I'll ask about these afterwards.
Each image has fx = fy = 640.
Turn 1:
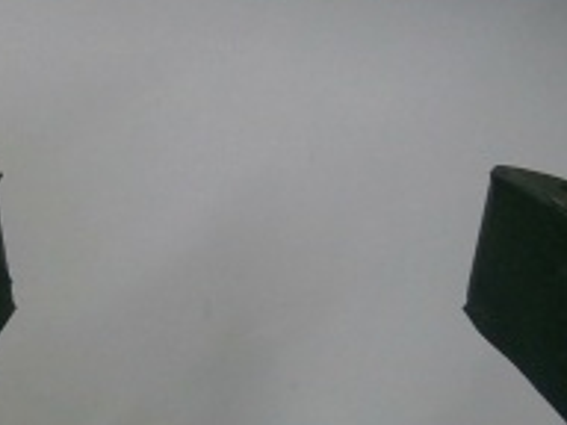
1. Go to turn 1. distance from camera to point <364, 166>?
8.7 inches.
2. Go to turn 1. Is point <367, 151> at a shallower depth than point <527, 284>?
No.
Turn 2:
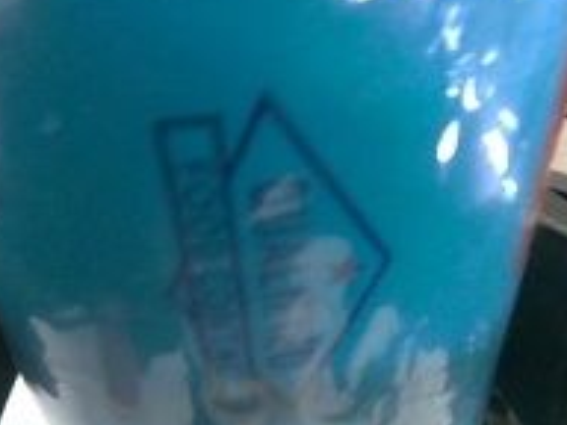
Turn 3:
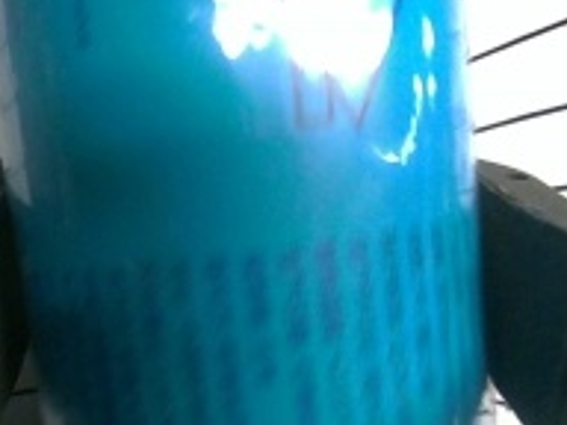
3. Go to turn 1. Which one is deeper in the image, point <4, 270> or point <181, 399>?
Point <181, 399>.
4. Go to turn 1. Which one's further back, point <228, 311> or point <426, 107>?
Point <426, 107>.
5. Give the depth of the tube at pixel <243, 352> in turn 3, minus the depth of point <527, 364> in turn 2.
-1.0 inches.
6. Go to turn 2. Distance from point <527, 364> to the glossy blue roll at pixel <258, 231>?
2.3 inches.
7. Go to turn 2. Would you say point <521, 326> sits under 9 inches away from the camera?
Yes.
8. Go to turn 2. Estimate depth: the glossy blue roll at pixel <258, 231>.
2.3 inches.
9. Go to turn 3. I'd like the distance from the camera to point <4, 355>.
3.4 inches.
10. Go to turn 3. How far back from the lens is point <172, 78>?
2.8 inches.
